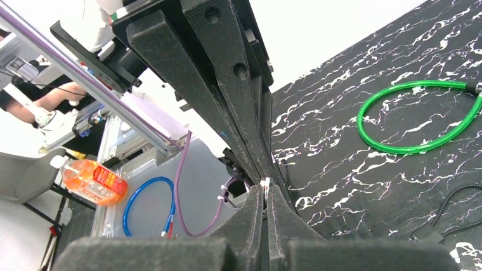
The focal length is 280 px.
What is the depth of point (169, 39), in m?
0.136
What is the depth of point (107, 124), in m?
1.115
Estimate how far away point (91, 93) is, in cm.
65.6
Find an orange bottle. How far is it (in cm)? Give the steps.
Location: (92, 182)
Edges: (79, 195), (96, 162)
Size in pixels = sqrt((96 - 79)^2 + (195 - 162)^2) = 37 px
Physical size ≈ 10.2 cm
Depth = focal length * physical size / size in pixels = 280 * 10.2 / 37 = 77.2 cm
